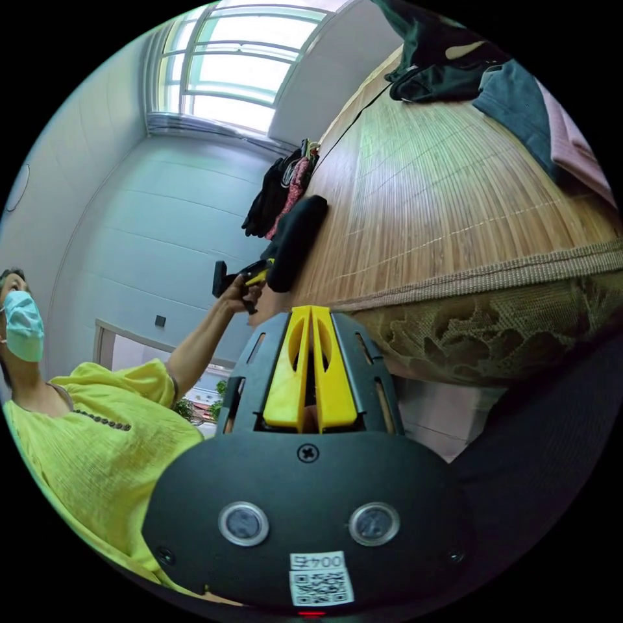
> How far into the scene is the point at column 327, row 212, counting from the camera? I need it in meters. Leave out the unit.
0.354
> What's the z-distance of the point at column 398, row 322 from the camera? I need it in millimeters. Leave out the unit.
139
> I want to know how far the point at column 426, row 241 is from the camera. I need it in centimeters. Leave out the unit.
11.7
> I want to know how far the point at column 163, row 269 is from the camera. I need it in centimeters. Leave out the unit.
133.2
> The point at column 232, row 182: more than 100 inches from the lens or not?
no
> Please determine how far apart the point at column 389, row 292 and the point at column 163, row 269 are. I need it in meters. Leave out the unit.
1.940
